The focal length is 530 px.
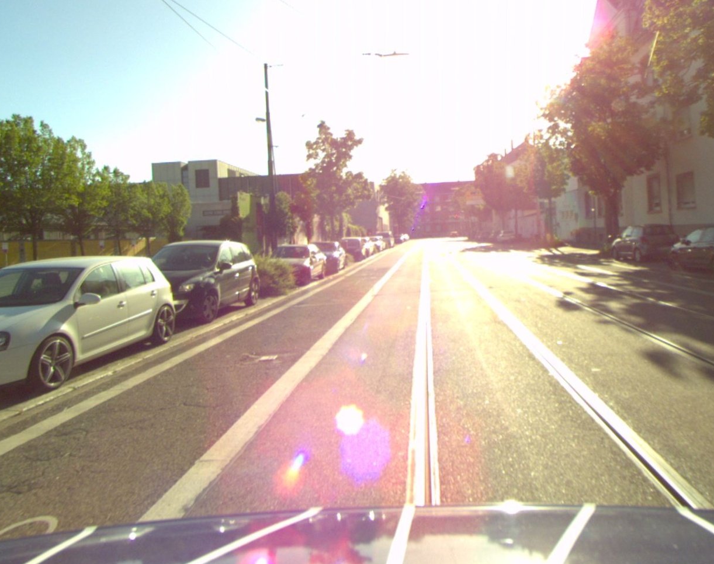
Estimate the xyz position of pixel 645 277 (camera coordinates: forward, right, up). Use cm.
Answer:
(1459, 839, 12)

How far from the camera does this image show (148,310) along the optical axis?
335 inches

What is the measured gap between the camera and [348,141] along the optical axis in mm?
30185

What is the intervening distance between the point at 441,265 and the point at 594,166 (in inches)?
355

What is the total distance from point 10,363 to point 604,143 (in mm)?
22161

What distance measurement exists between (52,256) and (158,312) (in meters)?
40.2

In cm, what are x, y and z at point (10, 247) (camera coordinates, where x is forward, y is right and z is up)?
(3957, -2362, 257)

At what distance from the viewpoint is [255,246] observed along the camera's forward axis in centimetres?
2531

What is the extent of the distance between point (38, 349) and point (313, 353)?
3.32 meters

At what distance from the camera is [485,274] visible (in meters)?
17.8

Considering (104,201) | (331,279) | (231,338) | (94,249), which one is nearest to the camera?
(231,338)

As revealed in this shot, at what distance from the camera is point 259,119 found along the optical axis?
102ft

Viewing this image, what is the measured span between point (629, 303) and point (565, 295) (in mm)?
1875

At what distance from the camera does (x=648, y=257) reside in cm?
2162

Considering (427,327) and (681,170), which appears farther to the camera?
(681,170)

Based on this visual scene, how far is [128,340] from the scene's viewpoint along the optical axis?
8000mm

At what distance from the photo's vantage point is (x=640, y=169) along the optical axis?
75.9ft

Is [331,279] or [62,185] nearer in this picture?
[331,279]

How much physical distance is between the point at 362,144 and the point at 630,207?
15924mm

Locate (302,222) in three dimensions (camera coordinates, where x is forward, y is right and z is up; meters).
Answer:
(34.34, -3.20, 3.88)

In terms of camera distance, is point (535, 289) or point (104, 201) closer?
point (535, 289)

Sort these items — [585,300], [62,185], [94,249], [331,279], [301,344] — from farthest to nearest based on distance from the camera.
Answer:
1. [94,249]
2. [62,185]
3. [331,279]
4. [585,300]
5. [301,344]

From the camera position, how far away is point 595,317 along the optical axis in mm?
8765
